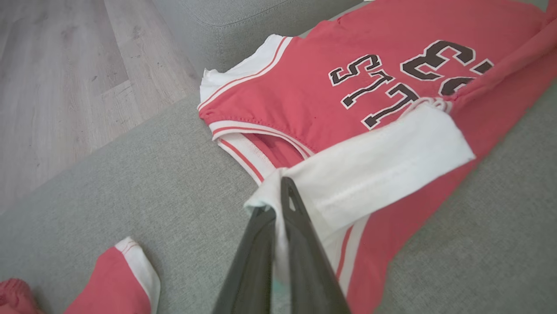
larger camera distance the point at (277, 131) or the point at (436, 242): The point at (277, 131)
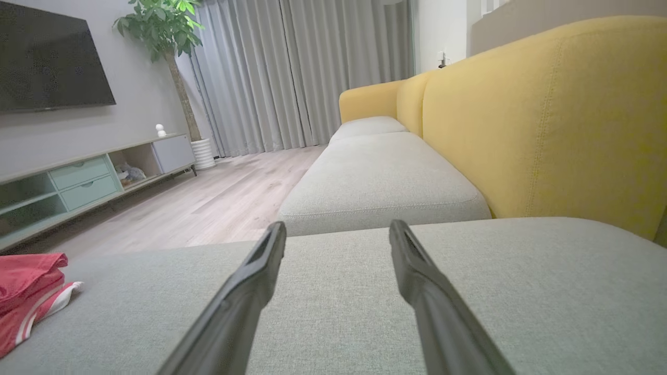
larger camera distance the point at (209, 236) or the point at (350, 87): The point at (350, 87)
